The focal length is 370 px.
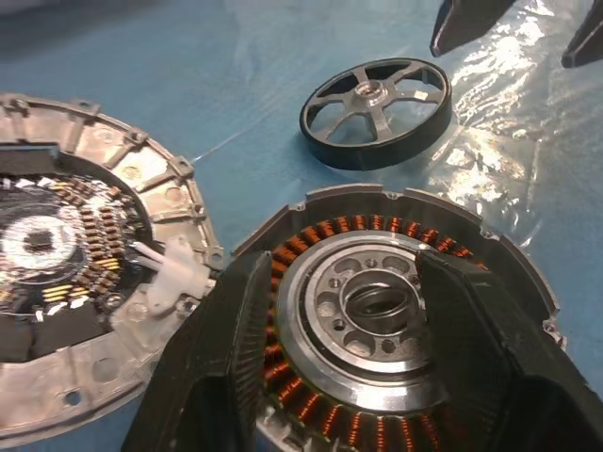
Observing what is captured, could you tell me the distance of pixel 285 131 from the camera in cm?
23.4

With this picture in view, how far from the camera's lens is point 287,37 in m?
0.355

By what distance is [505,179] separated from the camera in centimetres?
19.2

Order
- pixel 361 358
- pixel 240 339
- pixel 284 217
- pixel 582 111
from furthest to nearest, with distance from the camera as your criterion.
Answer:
pixel 582 111 > pixel 284 217 > pixel 361 358 > pixel 240 339

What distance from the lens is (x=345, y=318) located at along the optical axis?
0.339ft

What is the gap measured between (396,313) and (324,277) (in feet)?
0.077

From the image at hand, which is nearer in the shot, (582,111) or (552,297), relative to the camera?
(552,297)

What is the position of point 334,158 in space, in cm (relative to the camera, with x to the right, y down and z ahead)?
(1.5, -3.7, 19.1)

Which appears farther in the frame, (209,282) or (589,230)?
(589,230)

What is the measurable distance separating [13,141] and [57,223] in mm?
26

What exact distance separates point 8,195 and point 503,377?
0.404 ft

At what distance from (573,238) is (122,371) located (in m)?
0.189

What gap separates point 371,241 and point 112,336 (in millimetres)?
80

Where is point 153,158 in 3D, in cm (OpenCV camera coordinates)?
(-4.8, -2.3, 11.7)

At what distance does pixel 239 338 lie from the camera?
72 mm

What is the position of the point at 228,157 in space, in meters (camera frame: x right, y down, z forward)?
(-0.045, -0.043, 0.217)

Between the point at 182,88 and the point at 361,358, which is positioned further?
the point at 182,88

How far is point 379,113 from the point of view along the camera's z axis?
18.7cm

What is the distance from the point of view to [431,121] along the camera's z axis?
17.4 centimetres

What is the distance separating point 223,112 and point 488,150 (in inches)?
6.73

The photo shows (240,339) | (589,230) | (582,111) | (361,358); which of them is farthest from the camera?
(582,111)

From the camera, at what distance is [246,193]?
0.195 metres

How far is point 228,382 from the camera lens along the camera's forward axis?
0.063 m
